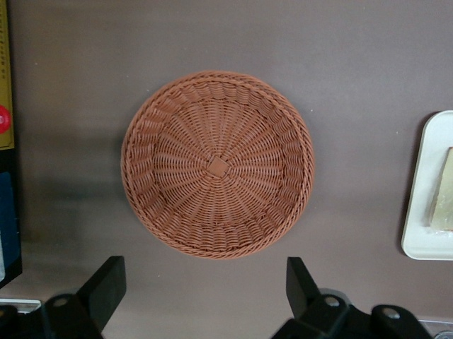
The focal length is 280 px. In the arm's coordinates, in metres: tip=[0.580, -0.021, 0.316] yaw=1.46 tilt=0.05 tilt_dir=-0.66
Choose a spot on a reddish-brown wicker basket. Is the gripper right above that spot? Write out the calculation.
Reddish-brown wicker basket: pixel (217, 162)
Where the gripper would land: (224, 166)
Error right in the picture ≈ -0.011 m
Error up in the picture ≈ 0.008 m
Picture right, in the arm's axes = (cos(yaw), sin(yaw)) = (cos(1.46), sin(1.46)) = (0.111, 0.994)
Picture up, in the arm's axes = (-sin(yaw), cos(yaw)) = (-0.994, 0.111)
Move = error right × picture right + error up × picture up = -0.011 × (0.111, 0.994) + 0.008 × (-0.994, 0.111) = (-0.009, -0.010) m
Target = tip + move = (0.580, -0.021) + (-0.009, -0.010) = (0.571, -0.031) m
Length of the move = √((-0.009)² + (-0.010)²) = 0.013 m
Lined up (within 0.02 m)? 0.013 < 0.02, so yes
